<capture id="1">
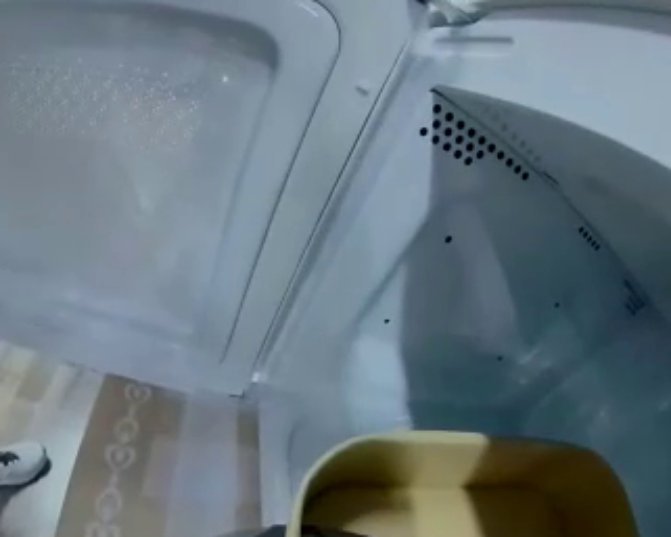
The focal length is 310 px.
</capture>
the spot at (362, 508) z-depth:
0.12 metres.
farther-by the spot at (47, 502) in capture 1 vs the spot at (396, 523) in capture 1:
0.33 metres.
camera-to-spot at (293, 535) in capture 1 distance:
0.08 metres.
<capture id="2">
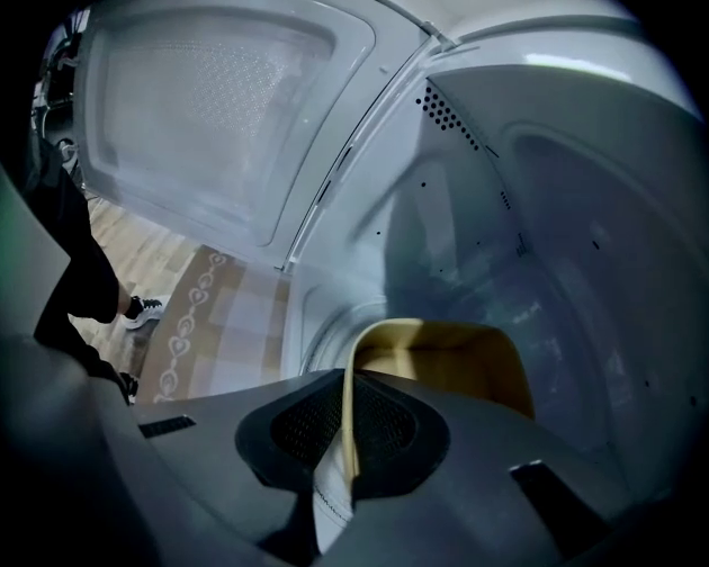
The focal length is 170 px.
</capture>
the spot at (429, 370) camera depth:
0.14 metres.
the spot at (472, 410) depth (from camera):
0.05 metres.
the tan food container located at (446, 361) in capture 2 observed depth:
0.14 metres.
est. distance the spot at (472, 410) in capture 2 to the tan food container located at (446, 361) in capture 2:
0.10 metres.
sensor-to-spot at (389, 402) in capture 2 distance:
0.07 metres.
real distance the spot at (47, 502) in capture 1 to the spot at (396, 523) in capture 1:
0.90 metres.
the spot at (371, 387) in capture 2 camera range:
0.08 metres.
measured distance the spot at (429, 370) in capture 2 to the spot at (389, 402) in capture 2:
0.09 metres.
